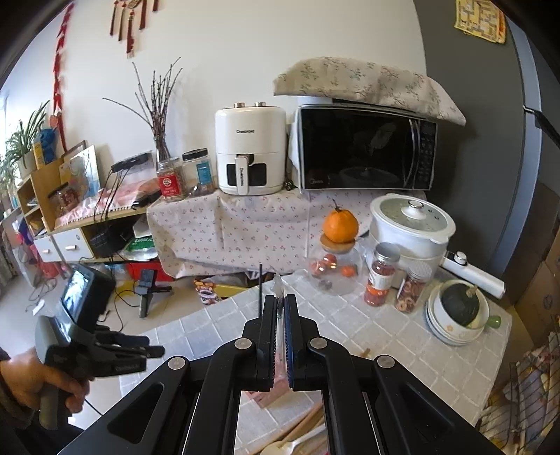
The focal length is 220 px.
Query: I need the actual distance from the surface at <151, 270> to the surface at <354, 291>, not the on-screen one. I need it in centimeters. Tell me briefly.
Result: Just about 81.8 cm.
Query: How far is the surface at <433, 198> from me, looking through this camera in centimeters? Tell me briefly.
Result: Somewhere near 73.4 cm.
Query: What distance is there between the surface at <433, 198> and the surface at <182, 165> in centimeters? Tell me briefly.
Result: Somewhere around 99.3 cm.
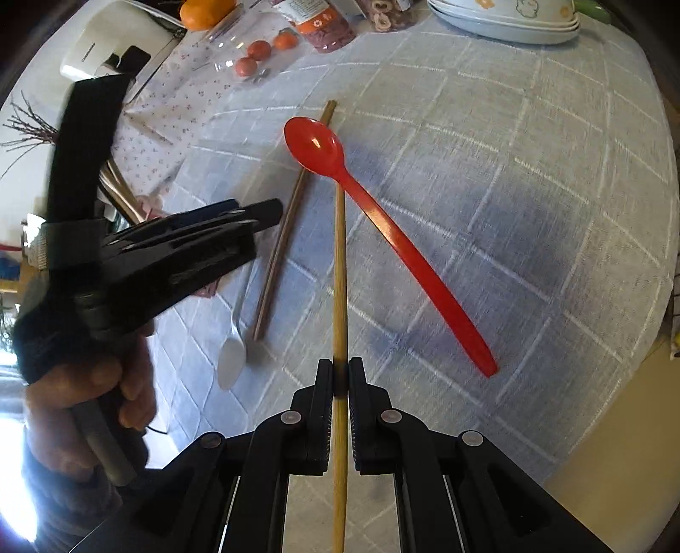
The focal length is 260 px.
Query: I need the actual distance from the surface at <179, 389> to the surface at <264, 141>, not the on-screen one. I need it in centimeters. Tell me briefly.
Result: Just about 33.1 cm.
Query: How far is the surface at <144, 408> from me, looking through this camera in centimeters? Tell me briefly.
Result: Somewhere near 10.5 cm.
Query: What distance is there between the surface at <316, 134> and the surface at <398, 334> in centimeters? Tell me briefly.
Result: Somewhere around 14.2 cm.
